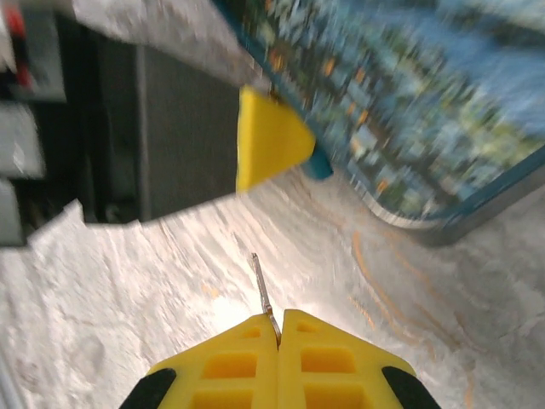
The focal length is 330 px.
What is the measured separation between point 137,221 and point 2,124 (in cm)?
4.2

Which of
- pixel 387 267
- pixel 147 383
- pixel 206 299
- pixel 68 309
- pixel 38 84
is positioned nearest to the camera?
pixel 147 383

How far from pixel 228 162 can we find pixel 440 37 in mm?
69

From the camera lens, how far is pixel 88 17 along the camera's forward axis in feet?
1.04

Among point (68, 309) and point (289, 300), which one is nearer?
point (289, 300)

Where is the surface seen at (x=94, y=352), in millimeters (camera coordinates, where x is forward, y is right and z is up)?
(227, -124, -102)

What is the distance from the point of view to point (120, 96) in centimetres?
9.6

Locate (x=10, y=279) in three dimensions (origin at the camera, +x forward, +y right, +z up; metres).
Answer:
(0.296, -0.237, -0.068)

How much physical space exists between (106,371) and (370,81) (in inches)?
9.26

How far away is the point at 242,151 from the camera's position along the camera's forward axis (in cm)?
10.1

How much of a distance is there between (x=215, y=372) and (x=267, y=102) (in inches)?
2.94

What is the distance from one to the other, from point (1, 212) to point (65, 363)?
0.718ft

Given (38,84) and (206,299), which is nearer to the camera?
(38,84)

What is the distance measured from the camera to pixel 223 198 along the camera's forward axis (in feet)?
0.35

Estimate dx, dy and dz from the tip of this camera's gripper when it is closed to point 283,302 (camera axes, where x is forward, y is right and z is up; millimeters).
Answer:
(73, 4, -13)

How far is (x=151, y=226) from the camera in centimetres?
22.3

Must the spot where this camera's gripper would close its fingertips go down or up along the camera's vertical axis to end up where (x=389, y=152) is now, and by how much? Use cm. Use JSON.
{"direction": "up", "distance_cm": 5.0}

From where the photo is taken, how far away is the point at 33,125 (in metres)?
0.07

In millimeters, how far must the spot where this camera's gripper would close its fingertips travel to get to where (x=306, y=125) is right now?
62

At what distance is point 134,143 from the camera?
96mm

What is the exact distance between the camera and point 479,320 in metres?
0.13

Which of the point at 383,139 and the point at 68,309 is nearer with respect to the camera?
the point at 383,139

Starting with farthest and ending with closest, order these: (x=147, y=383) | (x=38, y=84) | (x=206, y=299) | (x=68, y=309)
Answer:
1. (x=68, y=309)
2. (x=206, y=299)
3. (x=38, y=84)
4. (x=147, y=383)

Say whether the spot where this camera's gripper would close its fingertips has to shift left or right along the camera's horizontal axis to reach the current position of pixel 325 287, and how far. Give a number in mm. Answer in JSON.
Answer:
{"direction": "right", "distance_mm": 23}

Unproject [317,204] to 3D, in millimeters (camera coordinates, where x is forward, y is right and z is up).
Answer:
(168, 22, 0)

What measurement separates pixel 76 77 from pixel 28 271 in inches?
10.46

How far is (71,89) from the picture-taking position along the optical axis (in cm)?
9.1
